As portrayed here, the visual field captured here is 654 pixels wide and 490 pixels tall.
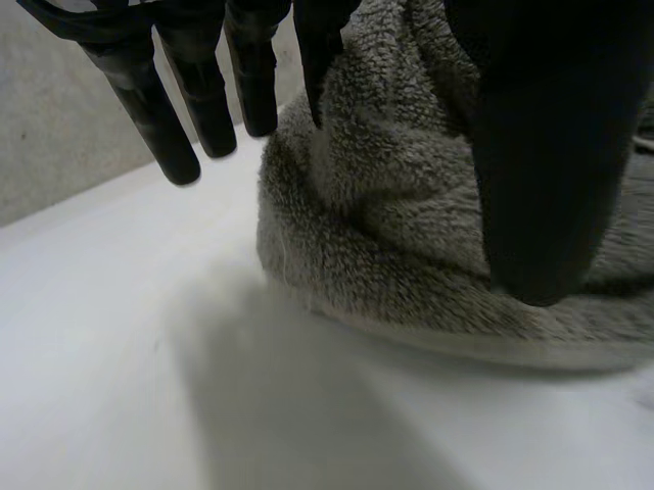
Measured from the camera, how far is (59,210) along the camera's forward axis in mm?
533

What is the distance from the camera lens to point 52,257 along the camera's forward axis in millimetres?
356

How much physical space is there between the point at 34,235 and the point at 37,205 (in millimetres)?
169

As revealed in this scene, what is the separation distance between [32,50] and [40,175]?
166 millimetres

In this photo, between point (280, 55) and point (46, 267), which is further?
point (280, 55)

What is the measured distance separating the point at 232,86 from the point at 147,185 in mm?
272

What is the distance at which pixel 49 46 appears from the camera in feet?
1.770

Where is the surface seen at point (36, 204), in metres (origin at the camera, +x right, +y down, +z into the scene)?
(-0.430, -0.065, 0.585)

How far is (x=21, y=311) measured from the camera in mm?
273

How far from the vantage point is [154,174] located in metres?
0.541

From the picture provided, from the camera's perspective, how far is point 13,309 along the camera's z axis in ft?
0.921

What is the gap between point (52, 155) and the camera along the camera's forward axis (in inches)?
22.73

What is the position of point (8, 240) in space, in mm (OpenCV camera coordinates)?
(-375, -9, 466)

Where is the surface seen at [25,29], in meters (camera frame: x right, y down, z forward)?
(-0.397, -0.288, 0.522)

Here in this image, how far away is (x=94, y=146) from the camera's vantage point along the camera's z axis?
1.969 feet

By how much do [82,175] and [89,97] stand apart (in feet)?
0.375

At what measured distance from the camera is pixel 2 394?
201 millimetres

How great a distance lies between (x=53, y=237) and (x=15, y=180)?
0.751ft

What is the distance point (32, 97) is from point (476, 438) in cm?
67.1
